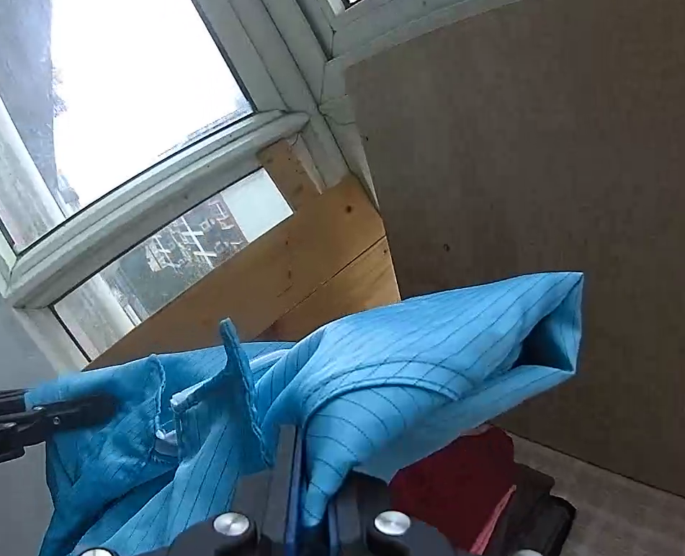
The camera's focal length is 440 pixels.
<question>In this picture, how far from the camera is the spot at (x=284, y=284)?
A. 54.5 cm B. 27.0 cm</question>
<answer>A. 54.5 cm</answer>
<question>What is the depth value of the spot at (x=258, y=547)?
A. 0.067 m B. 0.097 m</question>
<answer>A. 0.067 m</answer>
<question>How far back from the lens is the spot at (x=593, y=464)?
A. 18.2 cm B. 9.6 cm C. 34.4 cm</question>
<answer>C. 34.4 cm</answer>
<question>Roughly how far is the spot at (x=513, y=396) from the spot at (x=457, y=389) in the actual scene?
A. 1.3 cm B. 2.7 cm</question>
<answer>B. 2.7 cm</answer>
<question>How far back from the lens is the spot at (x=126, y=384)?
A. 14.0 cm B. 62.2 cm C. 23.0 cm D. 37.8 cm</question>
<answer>C. 23.0 cm</answer>
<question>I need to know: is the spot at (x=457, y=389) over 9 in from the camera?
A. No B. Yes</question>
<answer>A. No</answer>
